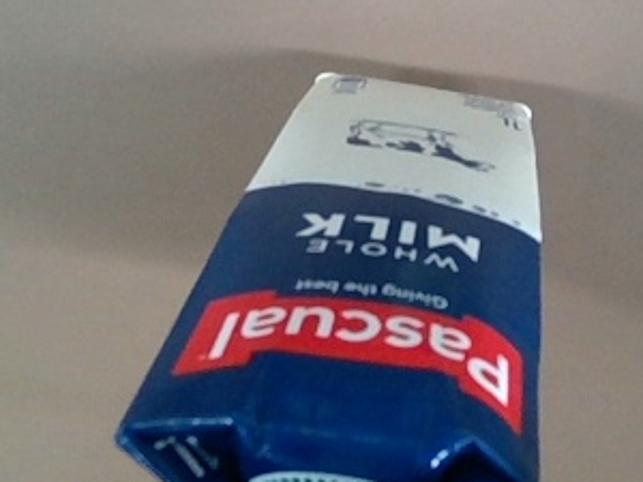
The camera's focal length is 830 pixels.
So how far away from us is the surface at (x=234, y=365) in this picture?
132 mm from the camera.
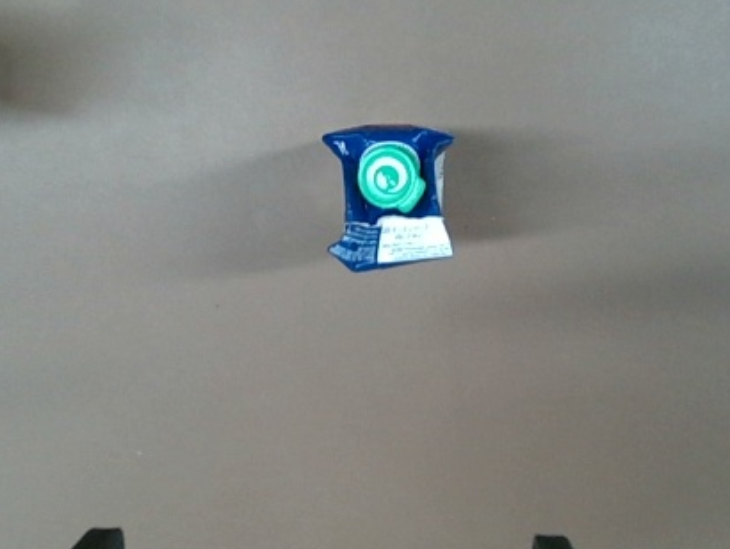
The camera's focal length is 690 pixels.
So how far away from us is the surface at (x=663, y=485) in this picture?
589 mm from the camera.
